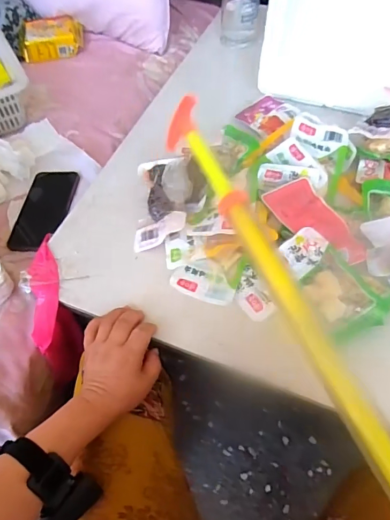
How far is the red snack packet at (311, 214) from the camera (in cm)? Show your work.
Edge pixels: (279, 186), (353, 264)
Real span ≈ 13.4 cm
Apparent span = √((353 − 279)² + (264 − 186)²) = 108 px
Focal length ≈ 400 px
Distance from the camera = focal length × real span ÷ apparent span = 400 × 13.4 ÷ 108 = 49.6 cm
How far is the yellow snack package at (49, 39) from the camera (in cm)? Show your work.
Edge pixels: (22, 39), (84, 39)
Real span ≈ 13.4 cm
Apparent span = 84 − 22 = 62 px
Distance from the camera = focal length × real span ÷ apparent span = 400 × 13.4 ÷ 62 = 86.5 cm
